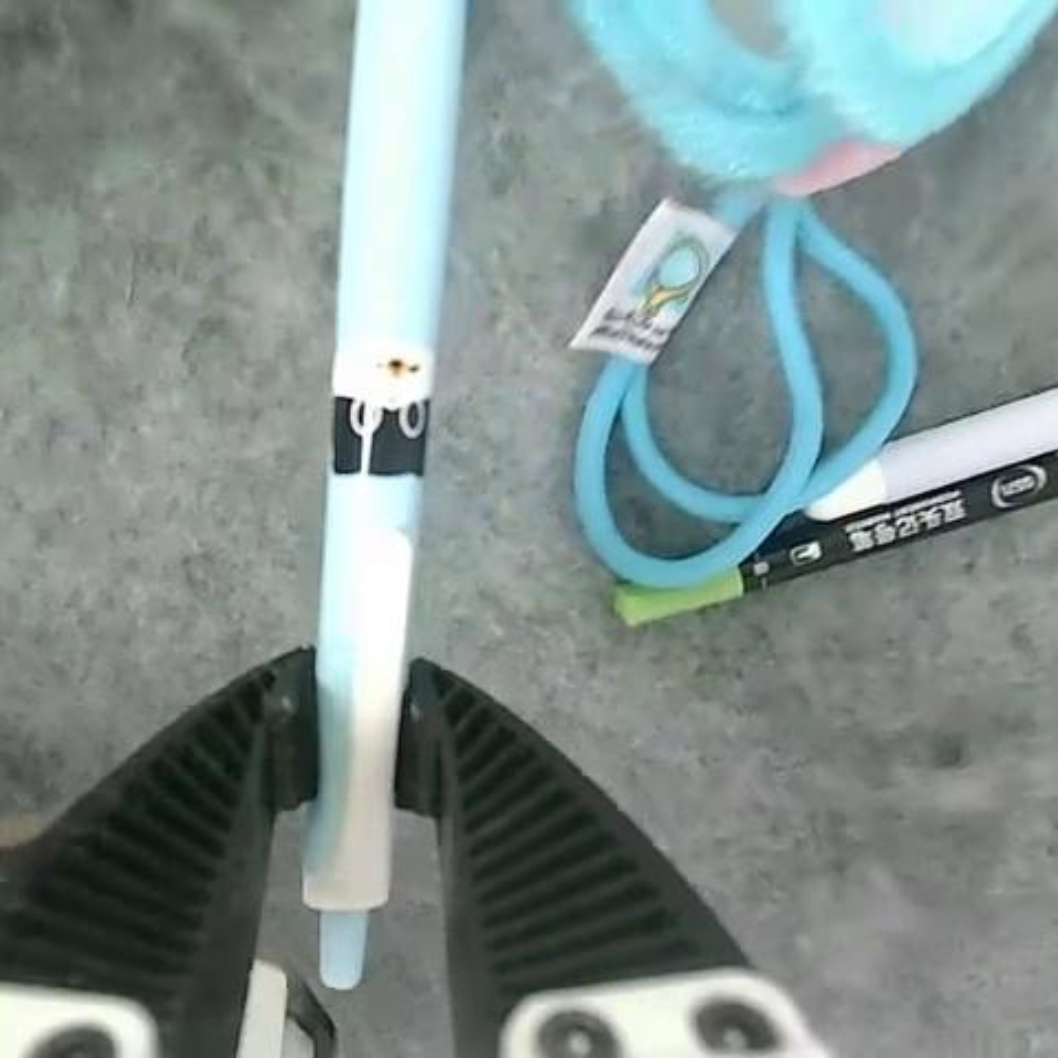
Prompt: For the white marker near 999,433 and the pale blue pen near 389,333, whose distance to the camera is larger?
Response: The white marker

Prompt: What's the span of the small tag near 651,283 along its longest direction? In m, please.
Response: 0.031 m

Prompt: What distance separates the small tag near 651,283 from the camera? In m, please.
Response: 0.192 m

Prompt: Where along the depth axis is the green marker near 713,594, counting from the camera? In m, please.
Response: 0.216 m

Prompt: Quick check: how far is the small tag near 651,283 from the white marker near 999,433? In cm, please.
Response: 8.7 cm

